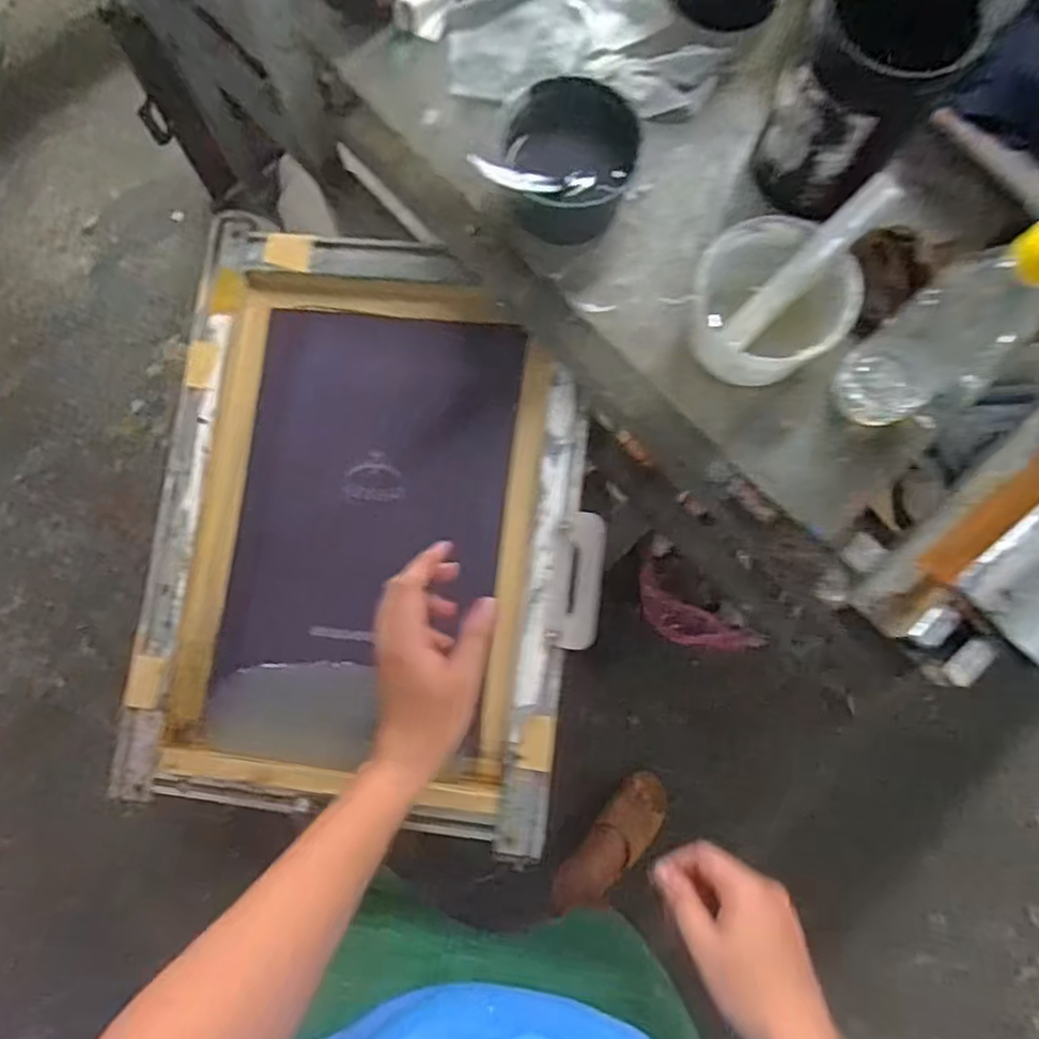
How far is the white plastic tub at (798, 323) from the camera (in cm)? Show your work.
Edges: (690, 301), (863, 301)
Physical size ≈ 13.3 cm
Size in pixels = 863 - 690 = 173 px
Focal length ≈ 720 px
Depth = focal length · physical size / size in pixels = 720 · 13.3 / 173 = 55.4 cm
